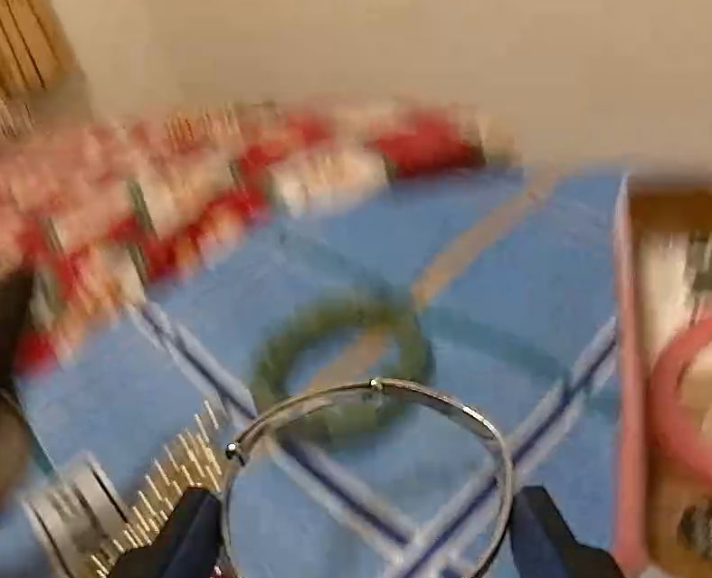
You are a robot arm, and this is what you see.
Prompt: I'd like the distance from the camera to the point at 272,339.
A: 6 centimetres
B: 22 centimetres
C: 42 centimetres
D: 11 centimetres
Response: B

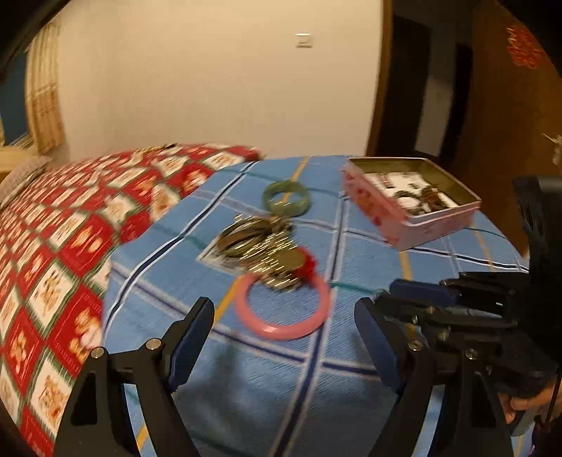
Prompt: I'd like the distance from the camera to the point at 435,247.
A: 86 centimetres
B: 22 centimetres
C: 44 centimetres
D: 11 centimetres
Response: B

